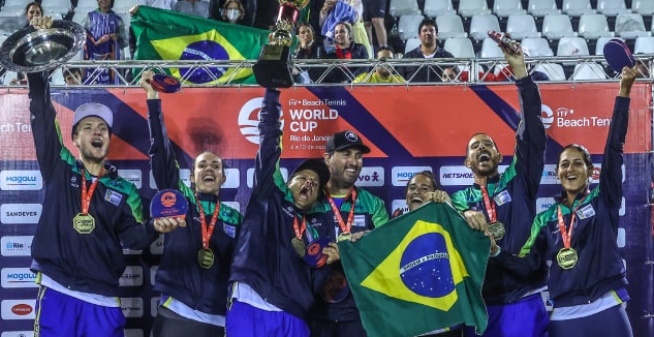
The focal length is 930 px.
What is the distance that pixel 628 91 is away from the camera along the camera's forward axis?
668 centimetres

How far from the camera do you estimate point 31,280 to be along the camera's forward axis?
756 centimetres

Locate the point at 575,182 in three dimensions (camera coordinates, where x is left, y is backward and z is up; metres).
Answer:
(-1.86, -6.92, -0.10)

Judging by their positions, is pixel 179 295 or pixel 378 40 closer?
pixel 179 295

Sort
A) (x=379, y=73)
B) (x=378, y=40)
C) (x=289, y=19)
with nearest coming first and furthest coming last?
(x=289, y=19), (x=379, y=73), (x=378, y=40)

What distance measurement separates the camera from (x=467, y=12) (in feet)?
41.6

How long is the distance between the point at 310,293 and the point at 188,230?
104 centimetres

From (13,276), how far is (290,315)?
2552 millimetres

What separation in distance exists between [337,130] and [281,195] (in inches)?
42.5

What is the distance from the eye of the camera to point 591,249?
6.78 m

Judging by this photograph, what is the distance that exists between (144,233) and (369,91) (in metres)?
2.22

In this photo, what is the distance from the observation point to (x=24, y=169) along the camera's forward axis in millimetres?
7609

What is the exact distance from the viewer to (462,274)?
6.54m

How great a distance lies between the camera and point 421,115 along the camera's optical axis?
301 inches

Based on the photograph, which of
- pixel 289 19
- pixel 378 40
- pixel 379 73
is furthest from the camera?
pixel 378 40

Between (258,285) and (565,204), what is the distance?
2381 mm

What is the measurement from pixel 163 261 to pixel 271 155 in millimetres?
1117

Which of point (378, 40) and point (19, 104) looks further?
point (378, 40)

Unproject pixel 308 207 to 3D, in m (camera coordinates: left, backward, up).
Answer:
(0.14, -6.93, -0.29)

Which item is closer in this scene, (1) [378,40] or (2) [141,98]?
(2) [141,98]

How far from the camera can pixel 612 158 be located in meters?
6.74

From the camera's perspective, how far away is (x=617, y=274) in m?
6.76

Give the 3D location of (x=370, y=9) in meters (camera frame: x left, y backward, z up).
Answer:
(-0.51, -10.94, 1.87)
